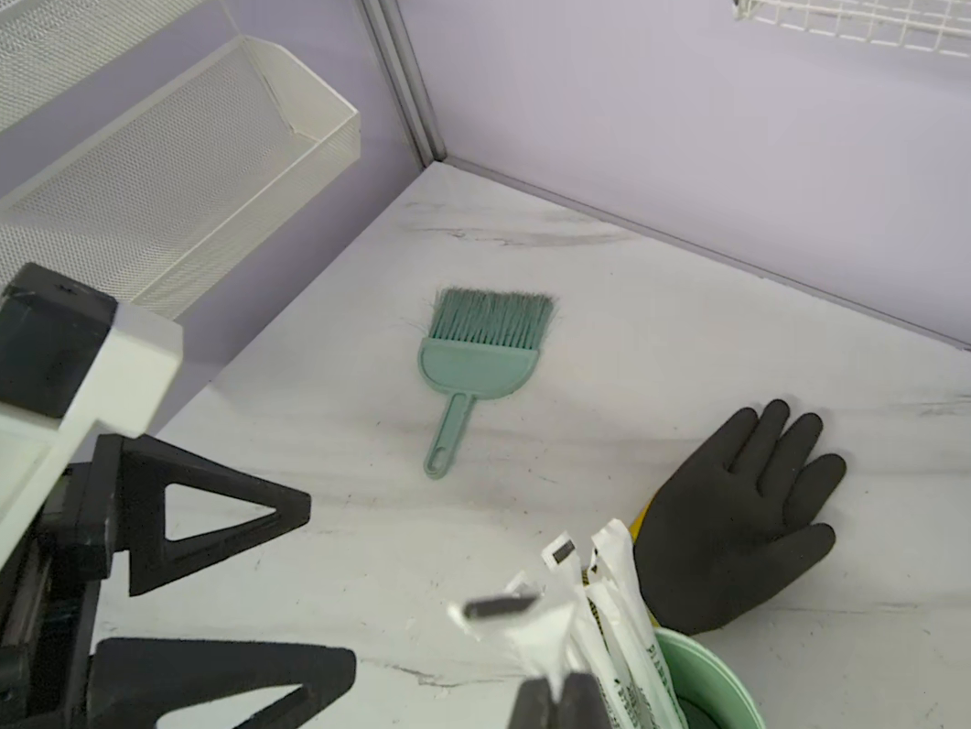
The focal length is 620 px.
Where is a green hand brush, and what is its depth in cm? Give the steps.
Position in the image: (486, 332)
Edges: (440, 477), (497, 293)
Apparent size = sqrt((497 - 440)^2 + (477 - 293)^2) = 193 px
Physical size: about 18.5 cm
Depth = focal length * physical size / apparent size = 620 * 18.5 / 193 = 59.4 cm
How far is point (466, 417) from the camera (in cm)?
55.7
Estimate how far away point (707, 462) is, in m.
0.47
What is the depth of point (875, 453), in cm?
47.7
